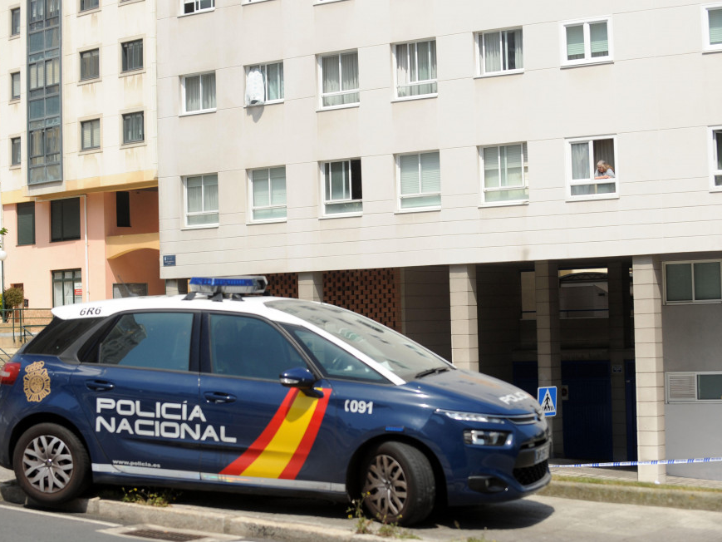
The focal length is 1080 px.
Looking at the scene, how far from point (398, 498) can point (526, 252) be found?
1893 cm

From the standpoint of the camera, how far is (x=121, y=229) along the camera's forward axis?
142ft

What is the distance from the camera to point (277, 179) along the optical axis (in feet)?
97.7

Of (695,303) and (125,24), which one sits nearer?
(695,303)

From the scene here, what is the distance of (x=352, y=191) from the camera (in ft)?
93.5

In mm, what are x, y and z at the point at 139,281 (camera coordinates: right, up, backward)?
(-8953, -421, -43555)

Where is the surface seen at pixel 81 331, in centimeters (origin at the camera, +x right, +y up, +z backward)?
(-232, -50, -891)

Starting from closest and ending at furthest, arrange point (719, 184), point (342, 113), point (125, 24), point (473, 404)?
1. point (473, 404)
2. point (719, 184)
3. point (342, 113)
4. point (125, 24)

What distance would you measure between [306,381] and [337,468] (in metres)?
0.67

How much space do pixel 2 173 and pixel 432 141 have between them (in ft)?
82.0

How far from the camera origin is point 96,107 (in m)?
41.3

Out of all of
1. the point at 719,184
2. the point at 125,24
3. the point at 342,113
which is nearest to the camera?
the point at 719,184

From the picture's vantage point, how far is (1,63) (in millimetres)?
45396

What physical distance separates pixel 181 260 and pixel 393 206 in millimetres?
7348

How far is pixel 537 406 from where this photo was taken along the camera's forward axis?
8.22 metres

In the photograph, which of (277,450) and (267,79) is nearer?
(277,450)

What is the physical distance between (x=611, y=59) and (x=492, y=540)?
781 inches

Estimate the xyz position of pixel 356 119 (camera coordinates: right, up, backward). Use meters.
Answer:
(-0.13, 3.99, -28.39)

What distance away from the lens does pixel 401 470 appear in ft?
24.7

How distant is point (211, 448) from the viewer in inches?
322

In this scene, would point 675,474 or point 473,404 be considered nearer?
point 473,404

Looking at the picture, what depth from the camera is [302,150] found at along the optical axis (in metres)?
29.2

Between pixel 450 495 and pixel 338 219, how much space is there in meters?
21.2
